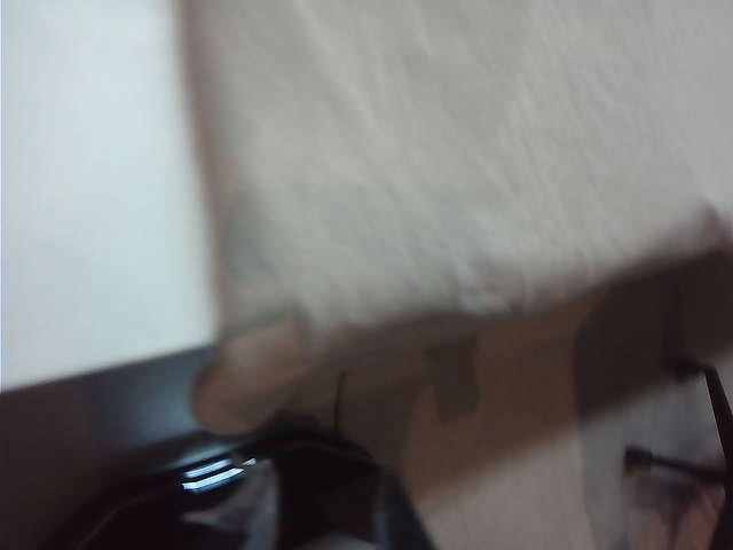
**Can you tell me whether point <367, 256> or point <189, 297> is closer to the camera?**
Point <189, 297>

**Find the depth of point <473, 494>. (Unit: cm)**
103.2 centimetres

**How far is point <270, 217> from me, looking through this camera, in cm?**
14.4 centimetres

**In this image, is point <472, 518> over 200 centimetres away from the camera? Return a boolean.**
False

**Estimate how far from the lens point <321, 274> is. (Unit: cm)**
14.9 centimetres

